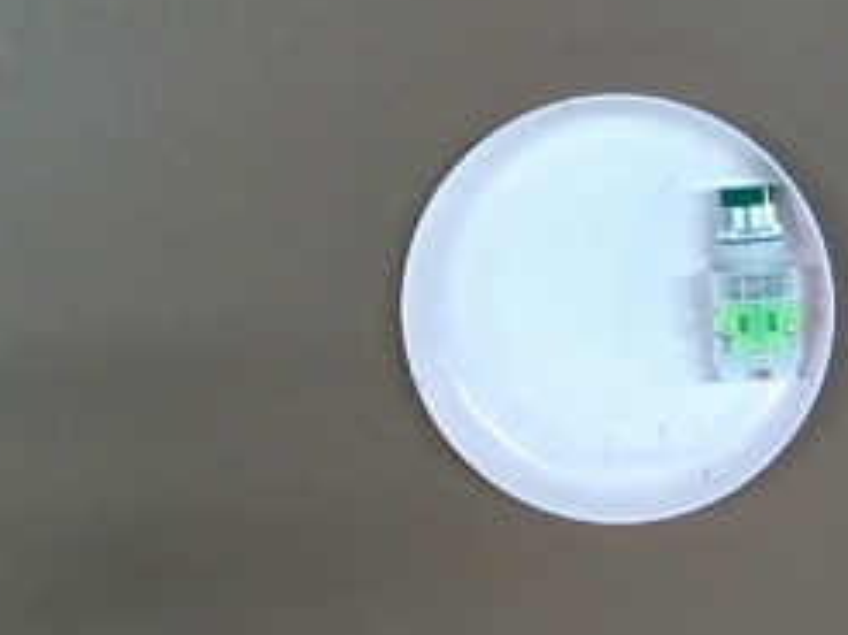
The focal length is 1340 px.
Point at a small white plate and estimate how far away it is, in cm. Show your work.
Position in the image: (567, 239)
Edge pixels: (414, 377), (822, 240)
Size in pixels = √((822 − 414)² + (377 − 240)²) = 430 px
Physical size ≈ 18.5 cm
Distance from the camera = focal length × physical size ÷ size in pixels = 1340 × 18.5 ÷ 430 = 57.7 cm
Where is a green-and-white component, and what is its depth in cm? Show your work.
Position in the image: (749, 284)
Edge pixels: (756, 188), (756, 377)
Size in pixels = 377 − 188 = 189 px
Physical size ≈ 8.0 cm
Distance from the camera = focal length × physical size ÷ size in pixels = 1340 × 8.0 ÷ 189 = 56.7 cm
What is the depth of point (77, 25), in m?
0.58
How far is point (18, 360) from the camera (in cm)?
60.4
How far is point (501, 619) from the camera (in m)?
0.60
